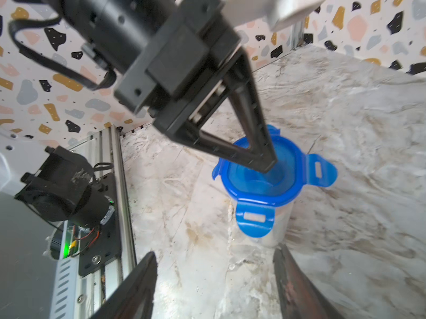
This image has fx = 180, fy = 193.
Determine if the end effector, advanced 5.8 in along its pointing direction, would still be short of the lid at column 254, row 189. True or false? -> False.
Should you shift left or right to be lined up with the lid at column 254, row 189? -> Right.
